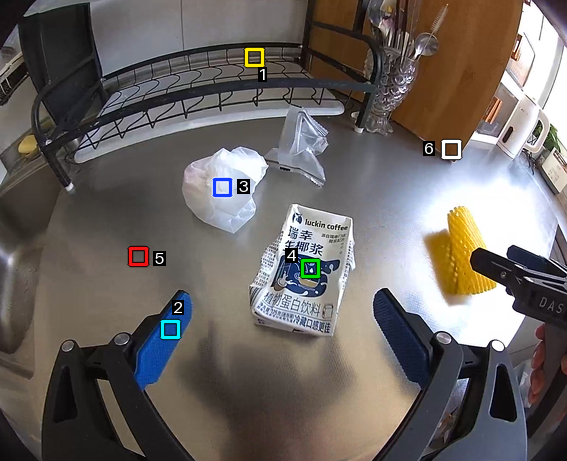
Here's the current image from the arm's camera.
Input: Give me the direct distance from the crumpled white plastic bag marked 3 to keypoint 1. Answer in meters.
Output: approx. 0.358 m
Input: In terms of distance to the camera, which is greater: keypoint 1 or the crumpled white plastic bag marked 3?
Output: keypoint 1
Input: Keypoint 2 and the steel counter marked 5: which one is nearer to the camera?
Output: keypoint 2
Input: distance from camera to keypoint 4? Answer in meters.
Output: approx. 0.135 m
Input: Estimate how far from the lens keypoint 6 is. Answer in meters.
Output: approx. 0.269 m
